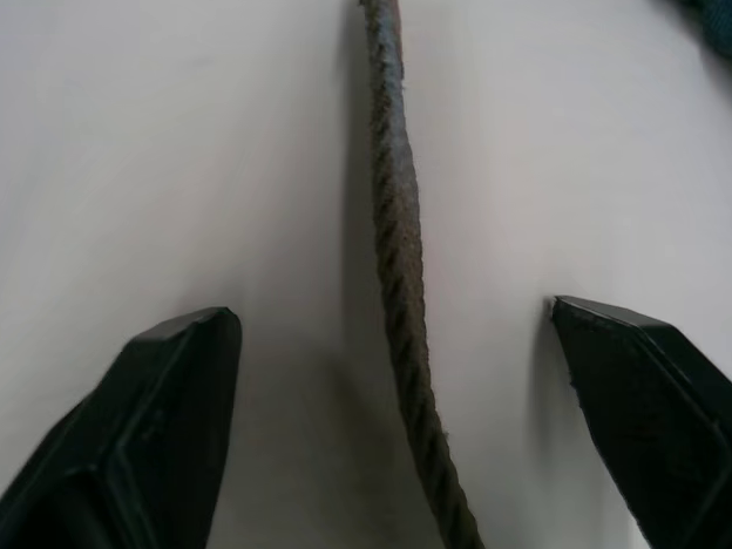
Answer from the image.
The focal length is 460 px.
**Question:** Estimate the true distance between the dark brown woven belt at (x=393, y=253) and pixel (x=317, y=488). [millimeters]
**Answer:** Somewhere around 46 millimeters.

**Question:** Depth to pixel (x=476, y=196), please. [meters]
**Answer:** Approximately 0.112 meters.

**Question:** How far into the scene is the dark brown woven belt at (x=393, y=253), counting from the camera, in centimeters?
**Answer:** About 7.7 centimeters.

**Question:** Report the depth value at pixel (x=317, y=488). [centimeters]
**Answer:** Depth: 8.5 centimeters.

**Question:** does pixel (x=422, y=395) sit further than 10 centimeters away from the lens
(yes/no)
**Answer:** No

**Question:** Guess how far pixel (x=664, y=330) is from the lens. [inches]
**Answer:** Close to 2.8 inches.

